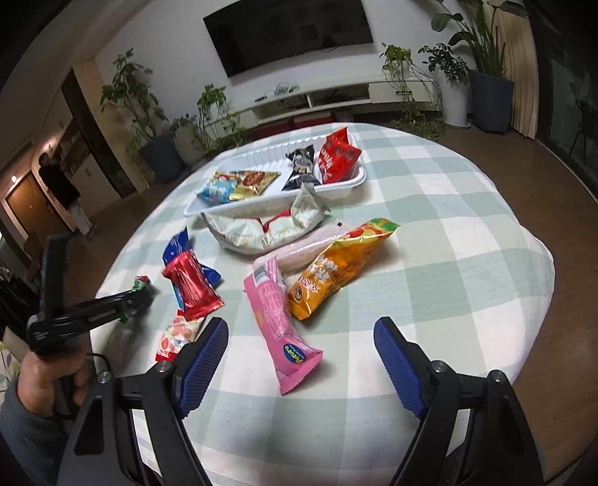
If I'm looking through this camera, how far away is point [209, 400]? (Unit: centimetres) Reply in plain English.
Point [209, 400] sits about 15.6 cm away.
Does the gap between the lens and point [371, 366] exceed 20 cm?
no
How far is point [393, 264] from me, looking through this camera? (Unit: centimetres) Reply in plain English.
It's about 20.1 cm away.
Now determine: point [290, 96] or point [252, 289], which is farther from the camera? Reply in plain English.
Point [290, 96] is further away.
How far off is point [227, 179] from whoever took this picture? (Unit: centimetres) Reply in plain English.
Close to 36.9 cm.
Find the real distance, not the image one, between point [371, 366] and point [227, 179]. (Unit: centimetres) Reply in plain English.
Straight line: 35.7 cm.
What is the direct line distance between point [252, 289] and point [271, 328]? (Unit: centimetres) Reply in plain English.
About 3.8 cm, straight-line.
